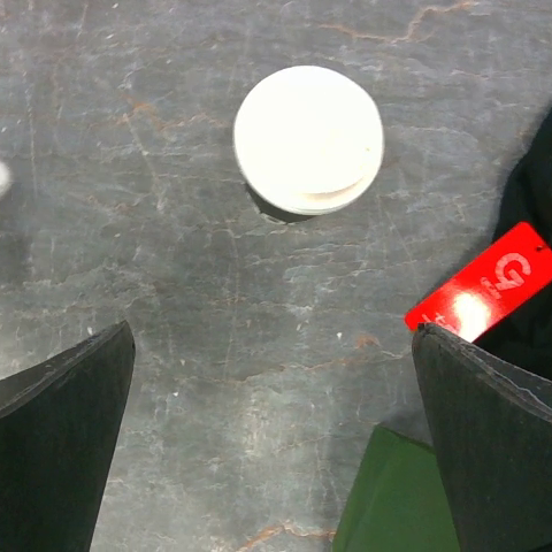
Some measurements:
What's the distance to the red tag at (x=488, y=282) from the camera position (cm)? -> 39.4 centimeters
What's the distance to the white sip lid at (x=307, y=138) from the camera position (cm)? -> 28.6 centimeters
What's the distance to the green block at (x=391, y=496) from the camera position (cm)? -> 31.3 centimeters
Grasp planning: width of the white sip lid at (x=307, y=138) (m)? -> 0.088 meters
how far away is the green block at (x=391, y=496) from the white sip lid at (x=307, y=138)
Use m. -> 0.227 meters
